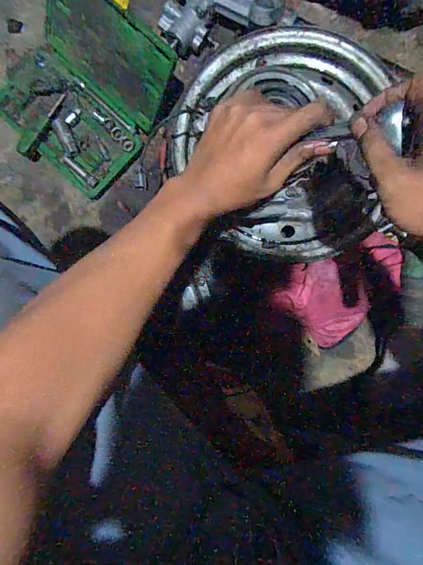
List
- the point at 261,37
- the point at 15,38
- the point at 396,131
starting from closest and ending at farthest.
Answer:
the point at 396,131 < the point at 261,37 < the point at 15,38

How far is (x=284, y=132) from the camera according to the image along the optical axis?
0.305 meters

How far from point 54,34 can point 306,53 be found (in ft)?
1.496

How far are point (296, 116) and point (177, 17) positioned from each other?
0.500m

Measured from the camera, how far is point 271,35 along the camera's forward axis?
0.558m

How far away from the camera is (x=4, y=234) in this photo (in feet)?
0.965

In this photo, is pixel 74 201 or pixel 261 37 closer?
pixel 261 37

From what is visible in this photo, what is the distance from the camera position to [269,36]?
55.8 cm

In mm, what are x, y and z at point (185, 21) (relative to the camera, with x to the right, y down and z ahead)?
(-46, -465, 649)

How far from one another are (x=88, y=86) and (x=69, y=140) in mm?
105

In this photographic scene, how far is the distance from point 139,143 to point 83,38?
204 millimetres

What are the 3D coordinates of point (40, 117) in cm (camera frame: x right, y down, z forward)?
(-32.0, -30.9, 67.9)

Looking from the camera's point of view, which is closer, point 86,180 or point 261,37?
point 261,37

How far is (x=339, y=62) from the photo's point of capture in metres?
0.565

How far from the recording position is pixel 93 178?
691 millimetres

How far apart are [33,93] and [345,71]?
553mm

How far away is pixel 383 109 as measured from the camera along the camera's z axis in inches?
11.24

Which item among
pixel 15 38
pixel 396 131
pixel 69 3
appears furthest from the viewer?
pixel 15 38

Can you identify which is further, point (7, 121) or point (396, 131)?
point (7, 121)

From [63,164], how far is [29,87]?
15.2cm

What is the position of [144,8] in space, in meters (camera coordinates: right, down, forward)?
(-0.119, -0.487, 0.649)

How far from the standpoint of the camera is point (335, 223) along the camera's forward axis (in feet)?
1.855

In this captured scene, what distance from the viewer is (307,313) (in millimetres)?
597
